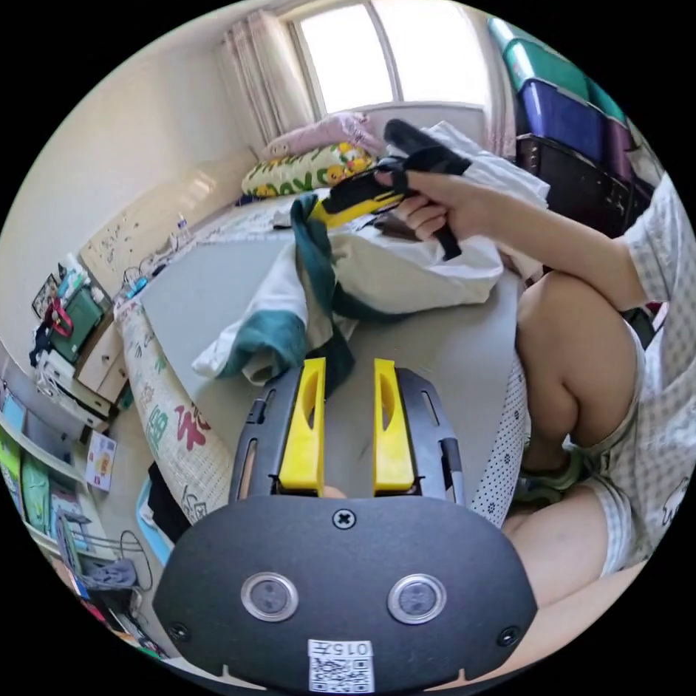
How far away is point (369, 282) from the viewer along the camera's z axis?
237 millimetres

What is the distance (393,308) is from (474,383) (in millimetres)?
131

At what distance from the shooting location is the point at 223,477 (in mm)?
190

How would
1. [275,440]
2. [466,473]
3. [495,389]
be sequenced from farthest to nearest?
[495,389] → [466,473] → [275,440]

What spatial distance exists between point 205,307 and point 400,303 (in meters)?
0.432

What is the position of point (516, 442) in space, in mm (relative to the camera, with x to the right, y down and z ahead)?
(166, 91, 149)

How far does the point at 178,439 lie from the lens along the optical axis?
0.765 feet

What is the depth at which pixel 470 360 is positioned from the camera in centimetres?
20.6

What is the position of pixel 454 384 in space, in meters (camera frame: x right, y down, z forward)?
(0.110, 0.037, 0.195)

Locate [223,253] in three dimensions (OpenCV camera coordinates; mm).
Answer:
(-460, -352, 642)

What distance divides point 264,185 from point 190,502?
174.0 cm

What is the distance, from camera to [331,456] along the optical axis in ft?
0.577

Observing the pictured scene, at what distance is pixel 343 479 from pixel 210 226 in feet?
5.902

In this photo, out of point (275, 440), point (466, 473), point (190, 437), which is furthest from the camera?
point (190, 437)

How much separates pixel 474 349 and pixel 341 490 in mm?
206

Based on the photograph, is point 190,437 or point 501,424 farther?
point 190,437

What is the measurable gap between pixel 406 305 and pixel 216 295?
1.438 ft

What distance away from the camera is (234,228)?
89.4cm

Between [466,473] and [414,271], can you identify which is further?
[414,271]

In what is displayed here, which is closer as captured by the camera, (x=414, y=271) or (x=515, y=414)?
(x=515, y=414)

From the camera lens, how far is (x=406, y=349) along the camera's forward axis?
23.3 centimetres

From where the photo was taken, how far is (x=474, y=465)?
14.4 cm

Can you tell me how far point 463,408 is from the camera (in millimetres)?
178
